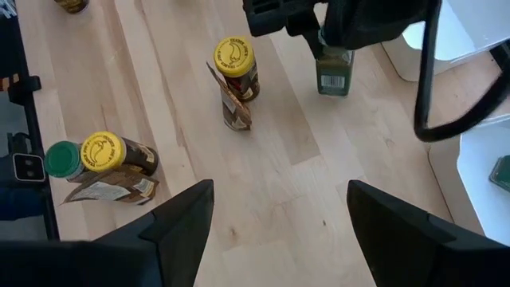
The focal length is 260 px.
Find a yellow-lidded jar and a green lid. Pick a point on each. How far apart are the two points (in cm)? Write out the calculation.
Yellow-lidded jar: pixel (234, 55), depth ≈ 30.7 cm
Green lid: pixel (62, 163), depth ≈ 29.9 cm
Offset across the image ≈ 23.9 cm
Depth offset = 30.7 − 29.9 = 0.8 cm
Total distance = √(offset across the image² + depth offset²) = √(23.9² + 0.8²) = 23.9 cm
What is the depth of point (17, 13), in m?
0.48
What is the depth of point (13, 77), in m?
0.45
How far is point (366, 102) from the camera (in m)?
0.39
